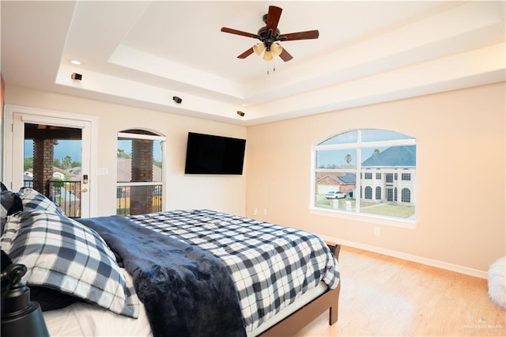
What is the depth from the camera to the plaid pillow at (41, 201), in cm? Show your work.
Edge pixels: (18, 192), (64, 215)
True span across the view ≈ 36.6 cm
Span in the image = √((64 − 18)² + (215 − 192)²) = 51 px
Focal length ≈ 260 px
Depth = focal length × true span / span in the image = 260 × 36.6 / 51 = 186.6 cm
